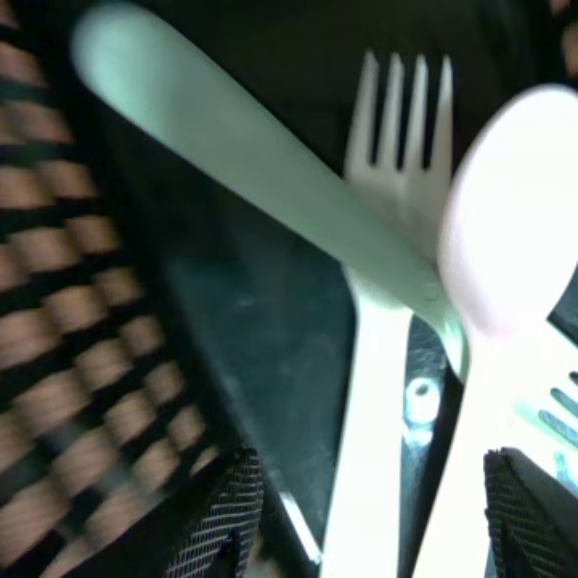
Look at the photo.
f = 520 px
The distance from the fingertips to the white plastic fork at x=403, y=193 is 6.5 centimetres.
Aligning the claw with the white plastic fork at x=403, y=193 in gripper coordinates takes 1.0 centimetres to the right and 3.8 centimetres up.
